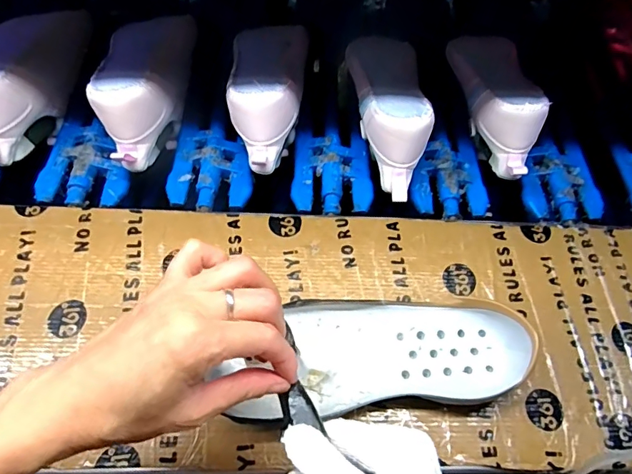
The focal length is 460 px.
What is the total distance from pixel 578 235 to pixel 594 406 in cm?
17.2

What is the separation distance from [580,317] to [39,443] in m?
0.43

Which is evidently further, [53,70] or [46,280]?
[53,70]

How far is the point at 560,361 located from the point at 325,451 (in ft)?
0.88

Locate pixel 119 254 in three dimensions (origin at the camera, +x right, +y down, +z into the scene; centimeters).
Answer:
(-18.1, 1.6, 43.4)

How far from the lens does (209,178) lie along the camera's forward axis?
520 mm

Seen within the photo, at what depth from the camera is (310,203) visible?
1.699 feet

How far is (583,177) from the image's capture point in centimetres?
55.1

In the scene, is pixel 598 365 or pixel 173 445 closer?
pixel 173 445

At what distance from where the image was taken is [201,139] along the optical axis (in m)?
0.55

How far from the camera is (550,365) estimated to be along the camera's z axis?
40.4 cm

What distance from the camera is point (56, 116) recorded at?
0.56 meters

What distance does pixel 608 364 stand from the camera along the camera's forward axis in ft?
1.33

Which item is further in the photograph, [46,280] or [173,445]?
[46,280]

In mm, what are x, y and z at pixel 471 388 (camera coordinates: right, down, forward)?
(127, 123, 368)

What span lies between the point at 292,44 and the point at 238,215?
0.778 feet

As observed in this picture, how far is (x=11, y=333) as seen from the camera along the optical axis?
1.300 feet

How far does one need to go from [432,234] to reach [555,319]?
140 millimetres

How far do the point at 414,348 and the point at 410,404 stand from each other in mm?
47

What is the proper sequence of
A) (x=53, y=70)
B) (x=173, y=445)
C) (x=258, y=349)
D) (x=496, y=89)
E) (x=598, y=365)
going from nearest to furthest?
1. (x=258, y=349)
2. (x=173, y=445)
3. (x=598, y=365)
4. (x=496, y=89)
5. (x=53, y=70)

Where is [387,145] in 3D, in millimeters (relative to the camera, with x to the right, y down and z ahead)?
(75, -96, 480)

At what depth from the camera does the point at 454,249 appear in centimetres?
45.3

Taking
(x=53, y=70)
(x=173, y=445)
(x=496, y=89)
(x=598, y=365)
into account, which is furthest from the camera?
(x=53, y=70)
